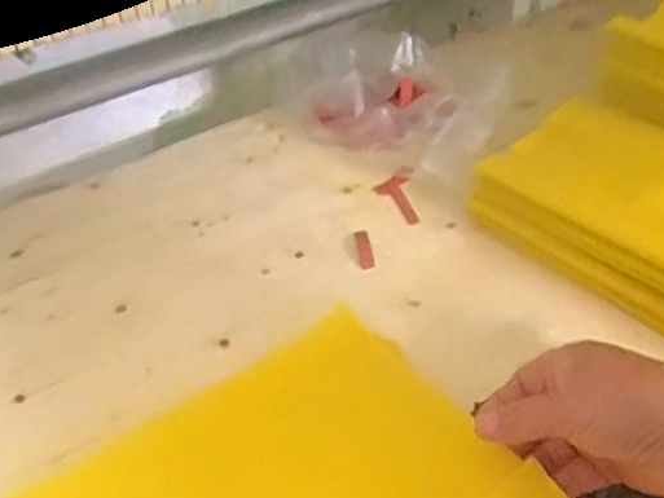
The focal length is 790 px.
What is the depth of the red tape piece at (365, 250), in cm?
61.7
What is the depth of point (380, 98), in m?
0.694
